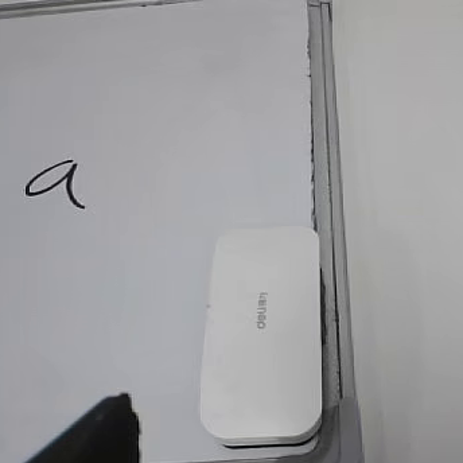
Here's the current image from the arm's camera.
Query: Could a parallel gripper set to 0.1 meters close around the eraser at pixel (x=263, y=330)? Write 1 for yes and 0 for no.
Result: 1
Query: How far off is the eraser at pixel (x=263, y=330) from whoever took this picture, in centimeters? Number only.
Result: 35.1
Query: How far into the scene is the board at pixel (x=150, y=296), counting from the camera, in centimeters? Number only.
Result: 39.8
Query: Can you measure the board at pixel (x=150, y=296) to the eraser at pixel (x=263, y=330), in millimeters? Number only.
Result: 87
